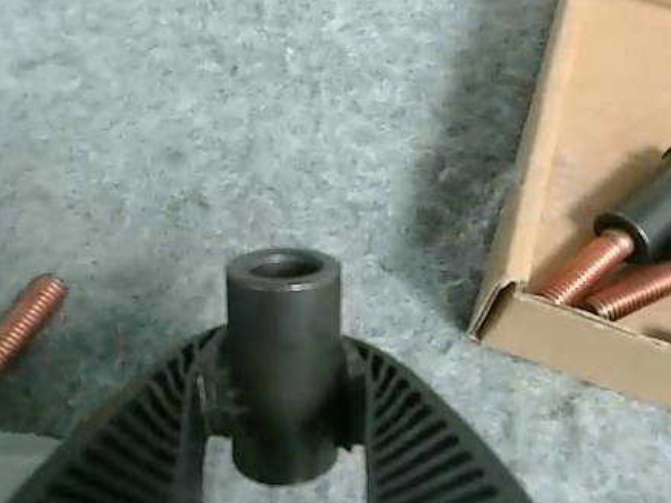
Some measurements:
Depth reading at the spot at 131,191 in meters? That's 0.199 metres.
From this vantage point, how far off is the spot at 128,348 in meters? I'd estimate 0.178 metres.
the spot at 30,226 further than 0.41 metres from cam No.
